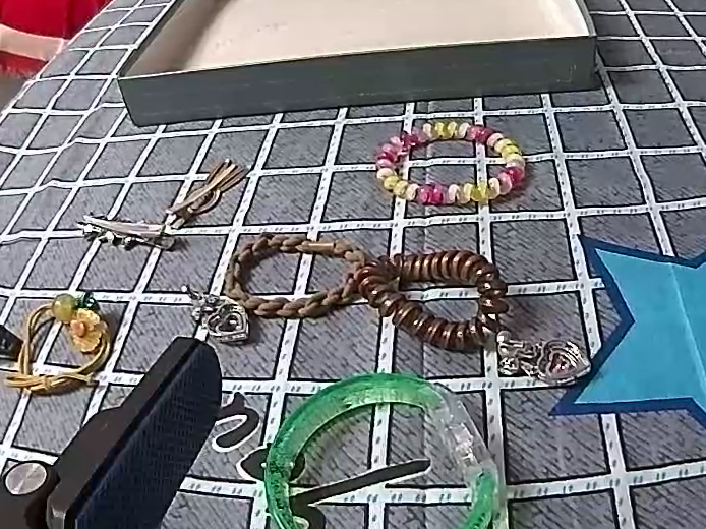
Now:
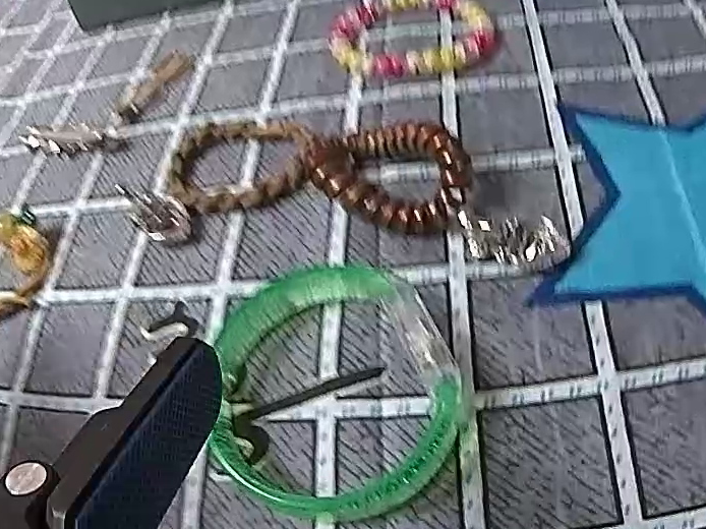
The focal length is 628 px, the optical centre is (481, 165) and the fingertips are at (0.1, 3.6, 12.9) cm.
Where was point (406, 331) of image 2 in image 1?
[449, 432]
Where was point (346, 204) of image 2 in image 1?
[394, 320]
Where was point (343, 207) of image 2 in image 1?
[391, 322]
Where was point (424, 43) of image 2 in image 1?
[462, 174]
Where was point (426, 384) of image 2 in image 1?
[465, 477]
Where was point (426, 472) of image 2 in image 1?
out of view
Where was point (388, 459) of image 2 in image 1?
out of view
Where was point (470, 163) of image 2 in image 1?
[505, 289]
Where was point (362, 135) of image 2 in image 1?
[408, 259]
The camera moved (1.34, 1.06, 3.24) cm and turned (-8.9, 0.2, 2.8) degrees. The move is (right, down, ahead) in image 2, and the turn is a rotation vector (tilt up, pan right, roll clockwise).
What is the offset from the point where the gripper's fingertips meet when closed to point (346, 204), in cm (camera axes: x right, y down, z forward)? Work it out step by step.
Match in image 1: (394, 320)
Lens distortion: small
With the camera's turn undone = (394, 320) rotated by (8.9, -0.2, -2.8) degrees = (399, 224)
Disparity in x = 399 - 346 = 53 px
Pixels from centre = 399 - 481 = -82 px
Depth = (focal length * move right - pixels from centre * move ahead) / disparity = (628 * 1.34 - (-82) * 3.24) / 53 = (841.52 - (-265.68)) / 53 = 1107.2 / 53 = 20.9 cm
Right of the camera = (x - centre x) * depth / focal length = (346 - 481) * 20.9 / 628 = -4.5 cm
Down from the camera = (y - centre y) * depth / focal length = (204 - 165) * 20.9 / 628 = 1.3 cm
Offset = (right, down, depth) - fingertips = (-4.5, 1.3, 20.9) - (0.1, 3.6, 12.9) = (-4.6, -2.3, 8.0) cm
Between the fingers? no
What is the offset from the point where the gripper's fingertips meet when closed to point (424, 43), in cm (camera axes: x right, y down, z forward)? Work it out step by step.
Match in image 1: (462, 174)
Lens distortion: small
With the camera's turn undone = (462, 174) rotated by (8.9, -0.2, -2.8) degrees = (458, 77)
Disparity in x = 458 - 424 = 34 px
Pixels from centre = 458 - 481 = -23 px
Depth = (focal length * move right - pixels from centre * move ahead) / disparity = (628 * 1.34 - (-23) * 3.24) / 34 = (841.52 - (-74.52)) / 34 = 916.04 / 34 = 26.9 cm
Right of the camera = (x - centre x) * depth / focal length = (424 - 481) * 26.9 / 628 = -2.4 cm
Down from the camera = (y - centre y) * depth / focal length = (43 - 165) * 26.9 / 628 = -5.2 cm
Offset = (right, down, depth) - fingertips = (-2.4, -5.2, 26.9) - (0.1, 3.6, 12.9) = (-2.5, -8.8, 14.0) cm
Between the fingers? no
